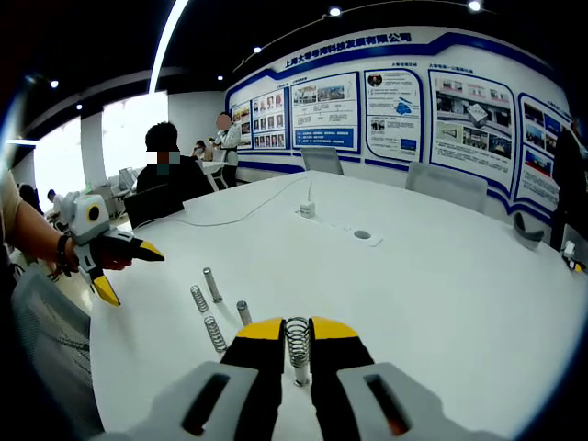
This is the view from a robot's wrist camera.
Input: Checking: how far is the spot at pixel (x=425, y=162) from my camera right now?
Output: About 157 cm.
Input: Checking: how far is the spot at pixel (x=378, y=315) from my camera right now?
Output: About 23 cm.
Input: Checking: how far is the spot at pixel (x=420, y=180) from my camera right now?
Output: About 78 cm.
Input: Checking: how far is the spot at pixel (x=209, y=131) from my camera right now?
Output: About 410 cm.
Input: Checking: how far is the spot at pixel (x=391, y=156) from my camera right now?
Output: About 184 cm.
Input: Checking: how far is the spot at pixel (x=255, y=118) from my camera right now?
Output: About 331 cm.
